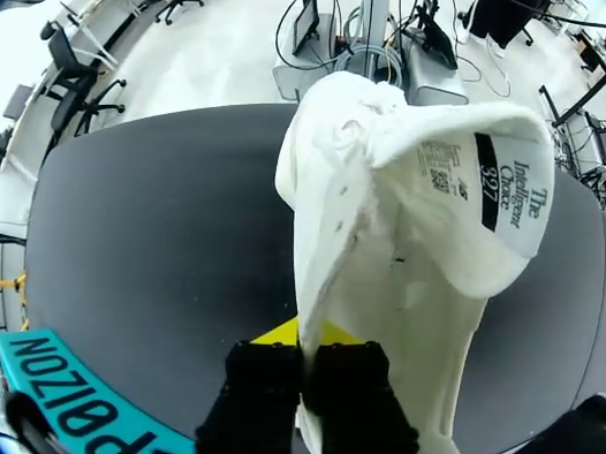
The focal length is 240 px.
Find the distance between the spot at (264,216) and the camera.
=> 22.0 centimeters
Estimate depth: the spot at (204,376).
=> 19.8 centimeters
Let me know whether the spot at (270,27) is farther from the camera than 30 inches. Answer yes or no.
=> yes
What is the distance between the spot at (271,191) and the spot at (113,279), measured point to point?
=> 23.3 centimeters
